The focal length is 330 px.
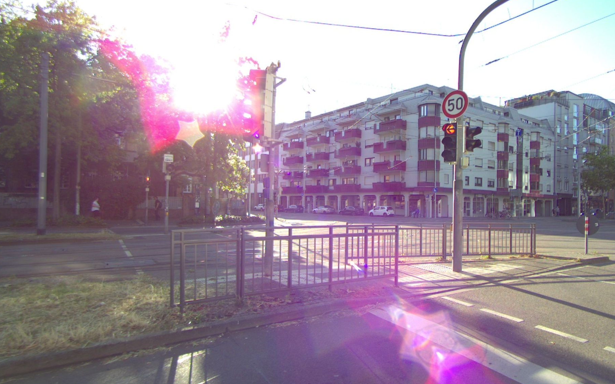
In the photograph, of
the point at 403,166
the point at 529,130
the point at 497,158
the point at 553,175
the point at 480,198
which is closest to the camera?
the point at 403,166

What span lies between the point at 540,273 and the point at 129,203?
25.6m

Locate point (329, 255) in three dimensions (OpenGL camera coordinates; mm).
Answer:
(604, -1695, -9218)

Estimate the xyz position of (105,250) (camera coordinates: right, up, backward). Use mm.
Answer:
(-5970, -1663, -9856)

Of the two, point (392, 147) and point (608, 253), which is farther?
point (392, 147)

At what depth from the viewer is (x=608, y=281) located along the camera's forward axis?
247 inches

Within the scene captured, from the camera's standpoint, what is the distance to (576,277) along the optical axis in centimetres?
642

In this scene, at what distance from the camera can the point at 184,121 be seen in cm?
2336

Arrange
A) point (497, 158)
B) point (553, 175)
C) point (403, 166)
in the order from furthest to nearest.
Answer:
point (553, 175)
point (497, 158)
point (403, 166)

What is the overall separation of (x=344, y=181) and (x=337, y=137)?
301 inches

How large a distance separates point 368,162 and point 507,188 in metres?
21.1

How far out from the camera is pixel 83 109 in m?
21.3

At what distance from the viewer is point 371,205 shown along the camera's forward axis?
182 ft

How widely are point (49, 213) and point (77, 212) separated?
3.85 m

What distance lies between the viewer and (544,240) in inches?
547

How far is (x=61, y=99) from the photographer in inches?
699

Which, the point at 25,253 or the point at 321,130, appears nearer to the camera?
the point at 25,253

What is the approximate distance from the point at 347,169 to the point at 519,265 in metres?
45.5

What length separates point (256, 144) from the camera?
671 centimetres

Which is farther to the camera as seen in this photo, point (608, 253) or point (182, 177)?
point (182, 177)

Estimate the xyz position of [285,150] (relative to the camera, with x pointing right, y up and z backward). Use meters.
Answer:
(-4.42, 8.16, -68.30)

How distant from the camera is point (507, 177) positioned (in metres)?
55.1

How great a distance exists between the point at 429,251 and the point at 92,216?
19.1 m
